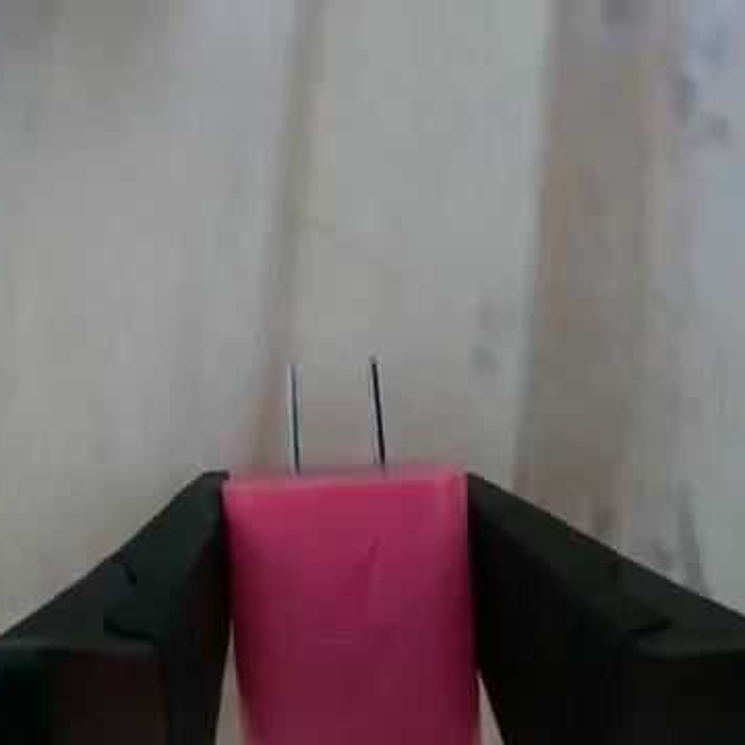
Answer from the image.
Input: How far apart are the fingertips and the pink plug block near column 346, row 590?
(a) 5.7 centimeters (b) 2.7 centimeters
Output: b
